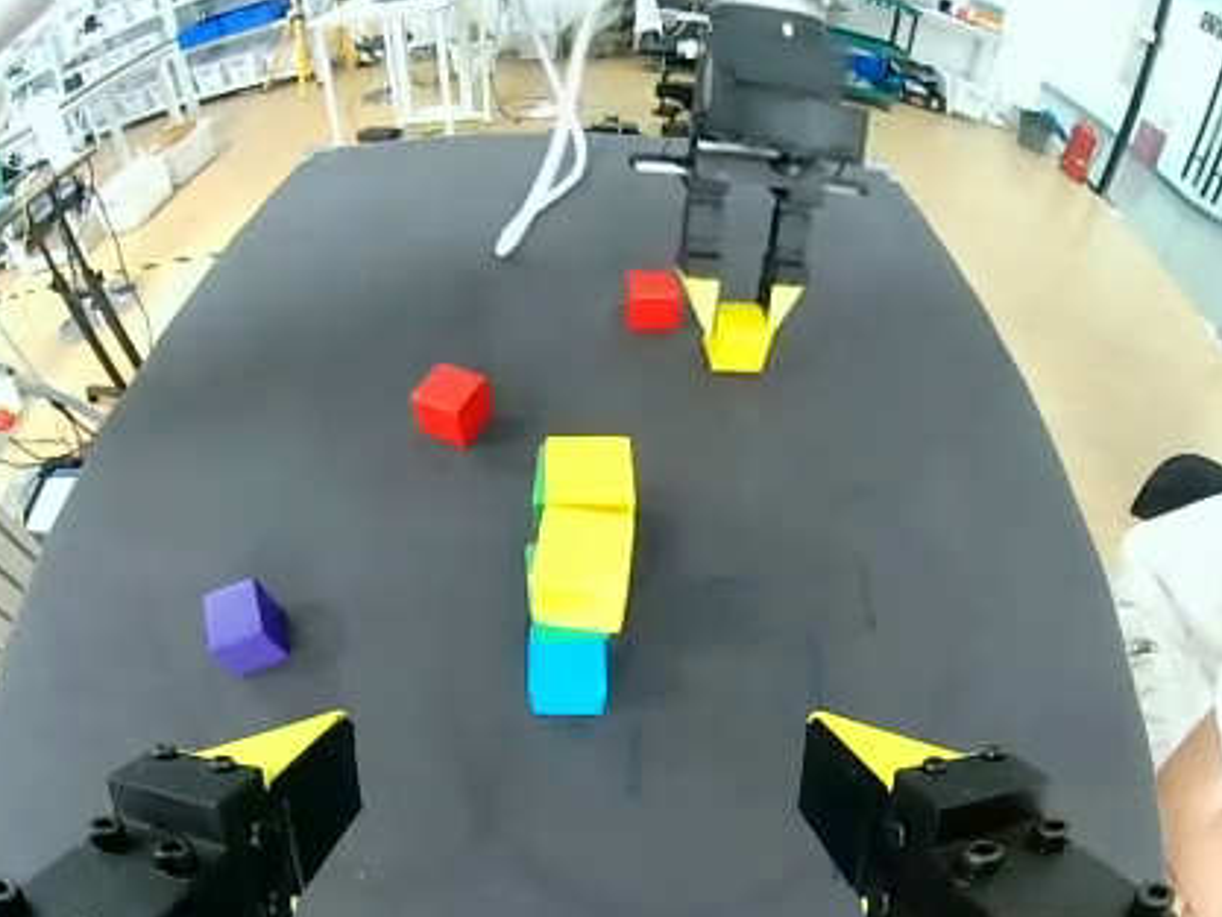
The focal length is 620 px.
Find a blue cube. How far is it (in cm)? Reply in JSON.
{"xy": [567, 660], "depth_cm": 23.5}
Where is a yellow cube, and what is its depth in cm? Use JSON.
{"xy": [587, 543], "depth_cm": 19.8}
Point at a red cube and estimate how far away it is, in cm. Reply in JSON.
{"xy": [455, 396], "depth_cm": 31.6}
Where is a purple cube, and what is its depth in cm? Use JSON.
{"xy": [247, 631], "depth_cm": 23.3}
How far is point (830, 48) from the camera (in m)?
0.225
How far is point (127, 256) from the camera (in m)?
1.901
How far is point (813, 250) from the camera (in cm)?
46.7
